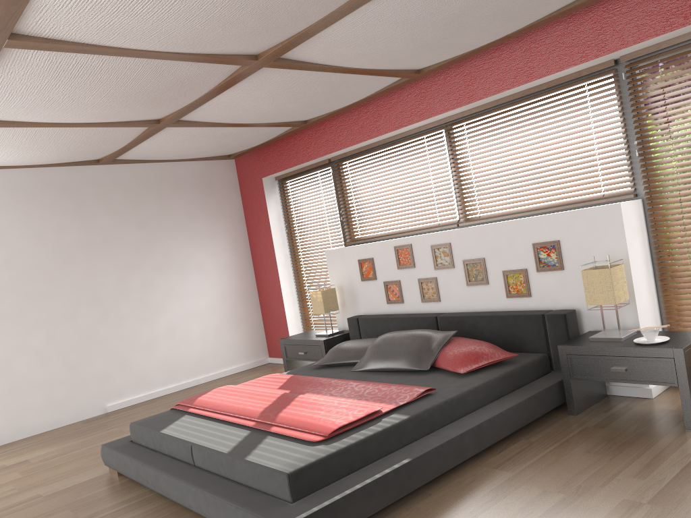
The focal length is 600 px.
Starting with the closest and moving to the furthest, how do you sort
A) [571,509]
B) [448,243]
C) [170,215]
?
[571,509] → [448,243] → [170,215]

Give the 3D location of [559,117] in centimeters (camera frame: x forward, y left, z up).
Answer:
(410, -146, 97)

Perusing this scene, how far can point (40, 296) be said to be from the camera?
218 inches

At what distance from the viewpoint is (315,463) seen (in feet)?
8.67

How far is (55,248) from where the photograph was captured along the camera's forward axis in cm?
565

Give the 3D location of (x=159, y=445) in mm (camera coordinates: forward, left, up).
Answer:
(3581, 1112, -1116)

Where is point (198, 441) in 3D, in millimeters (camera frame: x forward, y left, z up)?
(3248, 797, -991)

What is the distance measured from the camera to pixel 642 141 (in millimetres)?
3744

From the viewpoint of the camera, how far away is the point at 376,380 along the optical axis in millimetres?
3945

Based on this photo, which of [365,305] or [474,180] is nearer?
[474,180]

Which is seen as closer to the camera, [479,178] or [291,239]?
[479,178]

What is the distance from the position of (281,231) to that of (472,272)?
110 inches

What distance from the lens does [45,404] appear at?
5.48 metres

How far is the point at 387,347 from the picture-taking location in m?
4.21

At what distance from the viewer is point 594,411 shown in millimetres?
3562

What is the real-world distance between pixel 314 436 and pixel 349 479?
1.04 feet

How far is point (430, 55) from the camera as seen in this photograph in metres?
3.87

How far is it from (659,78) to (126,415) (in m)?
5.06

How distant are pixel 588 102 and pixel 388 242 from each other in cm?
194

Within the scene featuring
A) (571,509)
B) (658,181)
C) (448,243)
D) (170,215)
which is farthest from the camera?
(170,215)

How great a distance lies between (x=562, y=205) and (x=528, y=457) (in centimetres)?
191

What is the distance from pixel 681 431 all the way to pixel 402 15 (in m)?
2.57

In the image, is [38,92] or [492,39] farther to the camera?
[492,39]
